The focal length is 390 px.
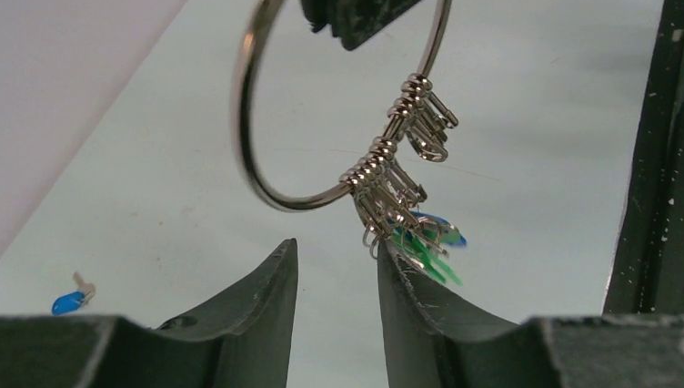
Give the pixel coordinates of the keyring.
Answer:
[246,117]

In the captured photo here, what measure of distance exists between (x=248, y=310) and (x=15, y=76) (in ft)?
2.09

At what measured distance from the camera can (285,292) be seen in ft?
0.35

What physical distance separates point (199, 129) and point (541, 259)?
0.44 m

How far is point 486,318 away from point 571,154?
330mm

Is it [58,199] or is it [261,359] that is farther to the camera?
[58,199]

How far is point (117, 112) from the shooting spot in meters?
0.62

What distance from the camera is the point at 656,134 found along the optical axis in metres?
0.34

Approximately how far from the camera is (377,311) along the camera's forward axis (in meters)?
0.34

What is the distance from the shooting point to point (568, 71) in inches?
15.37

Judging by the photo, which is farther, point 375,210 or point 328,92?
point 328,92

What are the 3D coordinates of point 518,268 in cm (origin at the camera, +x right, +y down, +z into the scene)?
(14.5, 6.1, 32.1)

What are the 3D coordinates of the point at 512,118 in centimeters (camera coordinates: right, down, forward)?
(16.8, -7.4, 38.6)

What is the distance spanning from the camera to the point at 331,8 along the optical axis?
0.271ft

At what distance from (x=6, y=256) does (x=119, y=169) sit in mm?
198

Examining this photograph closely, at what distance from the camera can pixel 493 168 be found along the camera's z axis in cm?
36.8

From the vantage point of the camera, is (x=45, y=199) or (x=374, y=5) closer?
(x=374, y=5)

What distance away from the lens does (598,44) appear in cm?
39.4
